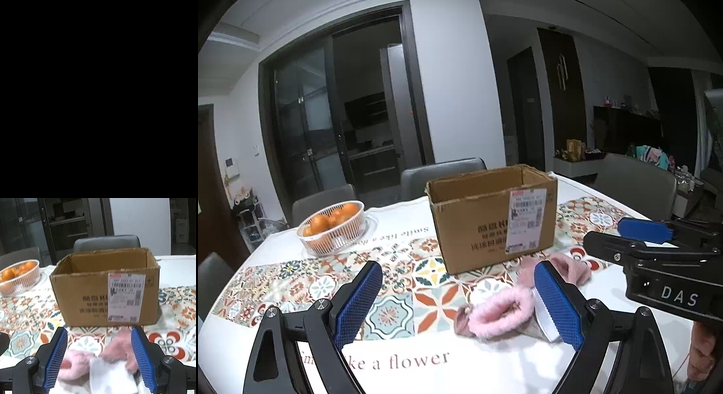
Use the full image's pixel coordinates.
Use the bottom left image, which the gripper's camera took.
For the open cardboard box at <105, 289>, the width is 0.222 meters.
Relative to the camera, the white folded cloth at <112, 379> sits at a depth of 0.219 meters.
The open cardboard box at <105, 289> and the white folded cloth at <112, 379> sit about 0.173 meters from each other.
